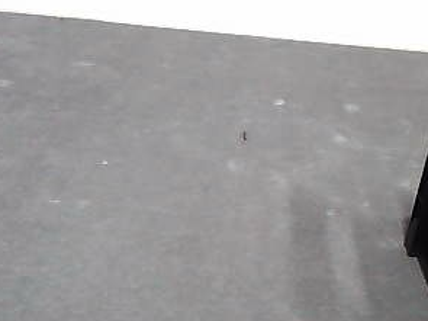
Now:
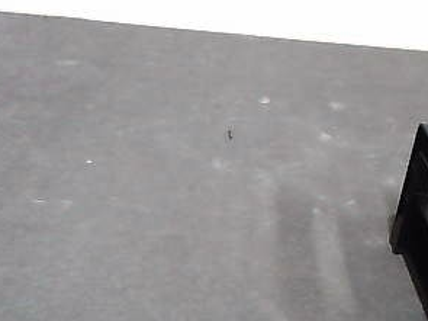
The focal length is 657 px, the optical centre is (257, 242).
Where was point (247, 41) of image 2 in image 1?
[262, 43]
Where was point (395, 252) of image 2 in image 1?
[409, 254]
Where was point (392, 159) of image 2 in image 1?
[407, 161]
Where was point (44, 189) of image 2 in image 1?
[60, 189]
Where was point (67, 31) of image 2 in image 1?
[83, 32]
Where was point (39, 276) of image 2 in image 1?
[56, 276]
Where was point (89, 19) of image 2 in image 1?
[105, 21]
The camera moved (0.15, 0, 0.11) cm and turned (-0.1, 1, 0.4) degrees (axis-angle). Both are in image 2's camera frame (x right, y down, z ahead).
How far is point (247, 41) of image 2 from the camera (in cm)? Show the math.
In image 1: (262, 43)
Lens distortion: small
Corrected for the turn = (262, 43) rotated by (0.1, -1, -0.4) degrees = (249, 42)
Disparity in x = 249 − 247 = 2 px, too small to triangulate
Depth by eye ≈ 72.0 cm
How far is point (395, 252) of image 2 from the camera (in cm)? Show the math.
In image 1: (409, 254)
Lens distortion: small
Corrected for the turn = (409, 254) rotated by (0.1, -1, -0.4) degrees = (397, 252)
Disparity in x = 397 − 395 = 2 px, too small to triangulate
Depth by eye ≈ 39.5 cm
